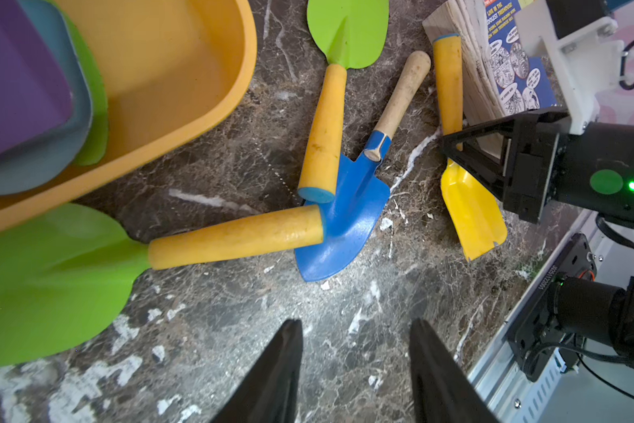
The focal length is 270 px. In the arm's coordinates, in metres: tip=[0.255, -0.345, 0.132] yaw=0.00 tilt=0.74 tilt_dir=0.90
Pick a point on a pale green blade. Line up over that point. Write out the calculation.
Pale green blade: pixel (347, 15)
Going straight down, the gripper lands at: (275, 268)
Gap right in the image ~ 0.051 m
Gap up in the image ~ 0.191 m
Image right, in the arm's axes = (cos(yaw), sin(yaw)) = (cos(0.00), sin(0.00)) = (1.000, 0.000)
Image up, in the arm's axes = (-sin(yaw), cos(yaw)) = (0.000, 1.000)
Move = gap right * image right + gap up * image up = 0.051 * (1.000, 0.000) + 0.191 * (0.000, 1.000) = (0.051, 0.191) m
New position = tip + move = (0.255, -0.345) + (0.051, 0.191) = (0.306, -0.154) m
Length of the move = sqrt(0.051**2 + 0.191**2) = 0.198 m
Lined up already (within 0.02 m)? 0.198 >= 0.02, so no
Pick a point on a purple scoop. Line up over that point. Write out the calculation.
Purple scoop: pixel (41, 94)
Going straight down, the gripper lands at: (275, 268)
Gap right in the image ~ -0.114 m
Gap up in the image ~ 0.090 m
Image right, in the arm's axes = (cos(yaw), sin(yaw)) = (cos(0.00), sin(0.00)) = (1.000, 0.000)
Image up, in the arm's axes = (-sin(yaw), cos(yaw)) = (0.000, 1.000)
Move = gap right * image right + gap up * image up = -0.114 * (1.000, 0.000) + 0.090 * (0.000, 1.000) = (-0.114, 0.090) m
New position = tip + move = (0.255, -0.345) + (-0.114, 0.090) = (0.141, -0.255) m
Length of the move = sqrt((-0.114)**2 + 0.090**2) = 0.145 m
Lined up already (within 0.02 m)? 0.145 >= 0.02, so no
